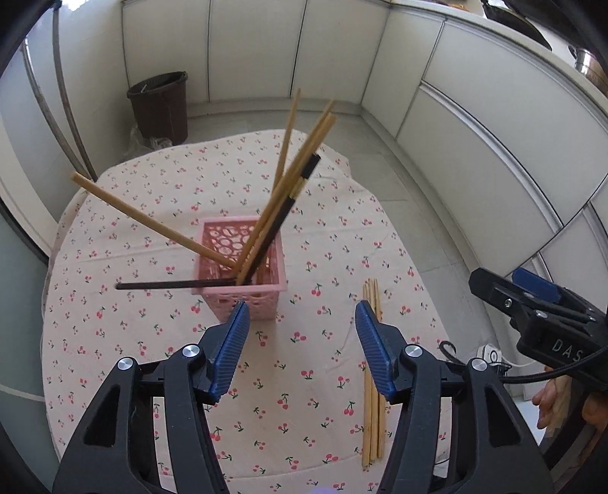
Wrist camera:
Point (364, 167) sits 91.4 cm from the camera.
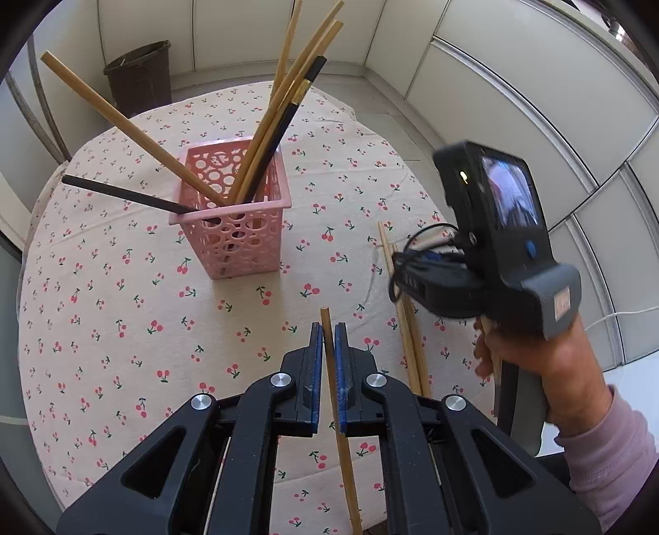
Point (262, 387) sits 6.9 cm from the camera.
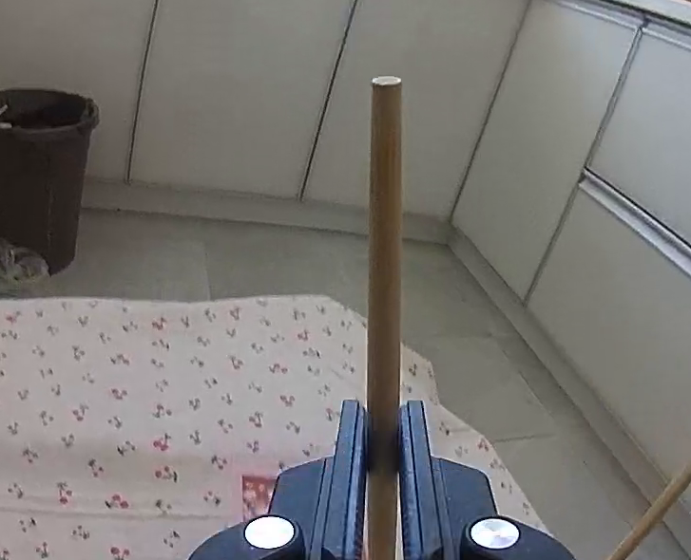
Point (240, 371) sits 54.6 cm from the camera.
